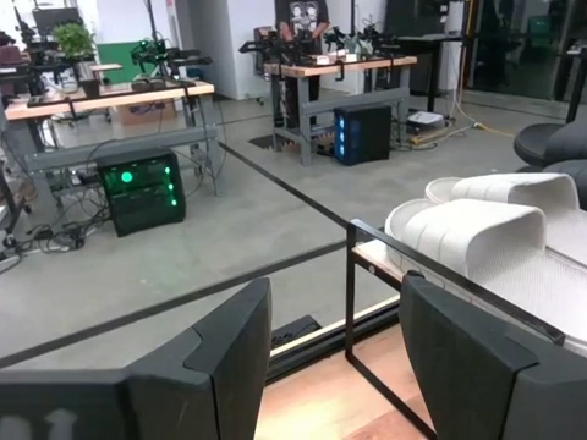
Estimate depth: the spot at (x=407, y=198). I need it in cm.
298.3 cm
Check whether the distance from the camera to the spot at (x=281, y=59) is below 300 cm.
No
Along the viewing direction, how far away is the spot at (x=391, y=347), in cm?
47.7 cm
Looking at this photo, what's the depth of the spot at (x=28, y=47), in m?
2.732 m
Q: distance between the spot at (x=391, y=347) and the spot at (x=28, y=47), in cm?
327.2 cm
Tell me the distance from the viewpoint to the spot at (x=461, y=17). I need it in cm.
444.8 cm
